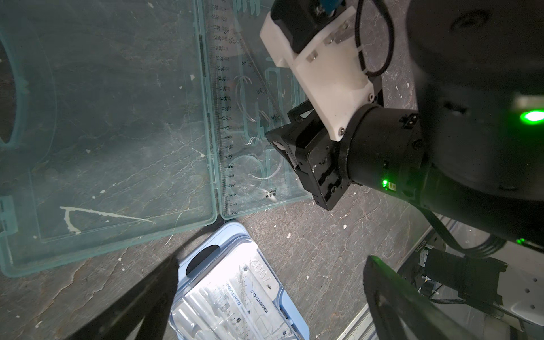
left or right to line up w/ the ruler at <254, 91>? Left
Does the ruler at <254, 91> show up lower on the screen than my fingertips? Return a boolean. False
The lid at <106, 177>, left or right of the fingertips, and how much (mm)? Left 145 millimeters
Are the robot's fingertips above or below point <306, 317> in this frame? Above
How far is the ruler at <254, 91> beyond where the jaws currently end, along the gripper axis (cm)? 18.3 centimeters
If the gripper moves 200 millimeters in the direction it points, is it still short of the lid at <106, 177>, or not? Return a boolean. False
